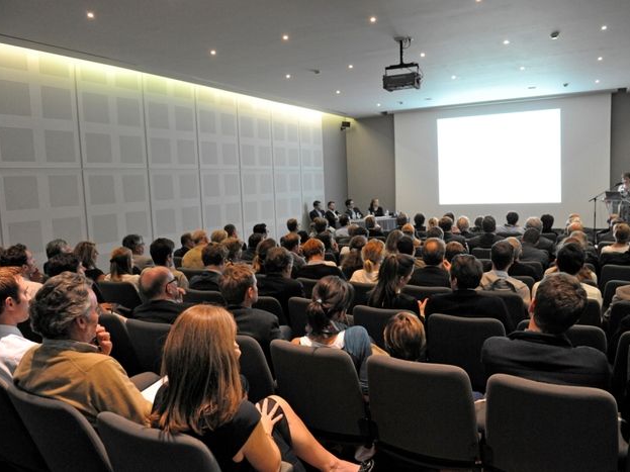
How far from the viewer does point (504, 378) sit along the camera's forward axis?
71.7 inches

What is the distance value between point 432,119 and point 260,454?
14672 mm

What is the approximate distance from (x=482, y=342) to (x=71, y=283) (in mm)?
2232

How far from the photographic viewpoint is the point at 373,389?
217cm

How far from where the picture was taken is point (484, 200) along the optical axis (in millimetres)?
14373

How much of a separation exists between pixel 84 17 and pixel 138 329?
495cm

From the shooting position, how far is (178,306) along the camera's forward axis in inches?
127

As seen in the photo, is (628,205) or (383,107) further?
(383,107)

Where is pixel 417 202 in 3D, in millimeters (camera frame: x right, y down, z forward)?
(3387, -1107, 15633)

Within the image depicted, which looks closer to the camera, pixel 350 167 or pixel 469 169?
pixel 469 169

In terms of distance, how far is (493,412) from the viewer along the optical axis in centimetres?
190

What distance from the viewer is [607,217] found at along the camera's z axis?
13.2 metres

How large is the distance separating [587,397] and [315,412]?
1.24 m

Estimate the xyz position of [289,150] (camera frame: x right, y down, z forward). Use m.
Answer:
(-0.75, -2.57, 14.20)

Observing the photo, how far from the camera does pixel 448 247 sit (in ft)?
16.6

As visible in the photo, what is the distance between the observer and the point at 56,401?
1724 mm

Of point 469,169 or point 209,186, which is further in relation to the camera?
point 469,169

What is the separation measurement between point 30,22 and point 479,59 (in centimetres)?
713

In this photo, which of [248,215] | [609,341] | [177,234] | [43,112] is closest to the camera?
[609,341]

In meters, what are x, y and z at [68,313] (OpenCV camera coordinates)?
(-0.99, 0.31, 1.93)

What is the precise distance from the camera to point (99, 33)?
6.70 metres

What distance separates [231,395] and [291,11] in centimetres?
566

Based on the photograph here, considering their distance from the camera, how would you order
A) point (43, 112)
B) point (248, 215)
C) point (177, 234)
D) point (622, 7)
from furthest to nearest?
1. point (248, 215)
2. point (177, 234)
3. point (43, 112)
4. point (622, 7)
